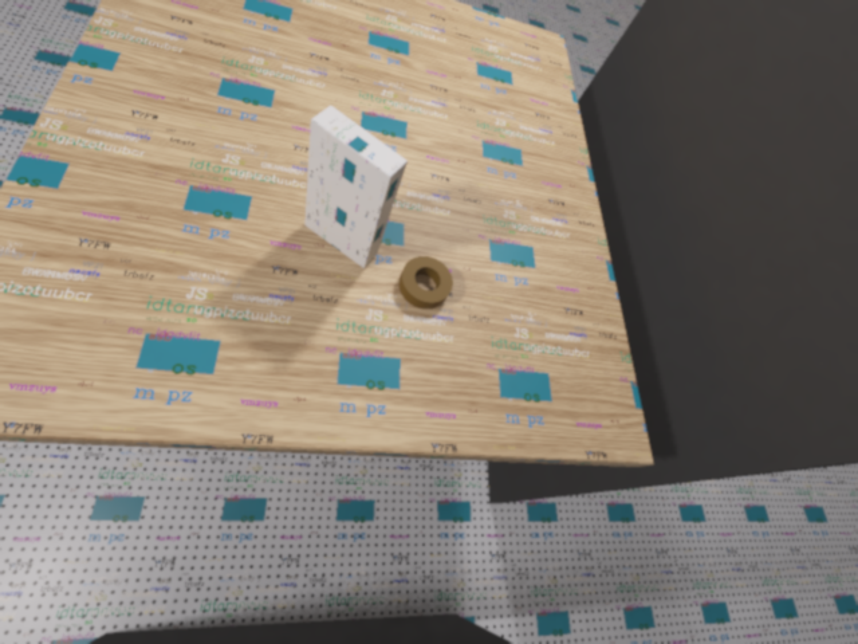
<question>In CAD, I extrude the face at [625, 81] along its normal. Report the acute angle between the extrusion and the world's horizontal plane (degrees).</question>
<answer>0 degrees</answer>
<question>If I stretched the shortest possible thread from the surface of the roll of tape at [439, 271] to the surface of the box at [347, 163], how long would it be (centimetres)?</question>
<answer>3.8 cm</answer>
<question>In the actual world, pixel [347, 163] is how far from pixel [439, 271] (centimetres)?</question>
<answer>17.5 cm</answer>
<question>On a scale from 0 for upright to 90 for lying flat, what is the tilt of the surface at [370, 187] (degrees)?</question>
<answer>0 degrees</answer>
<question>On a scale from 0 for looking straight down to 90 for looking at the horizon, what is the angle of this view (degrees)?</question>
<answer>30 degrees</answer>
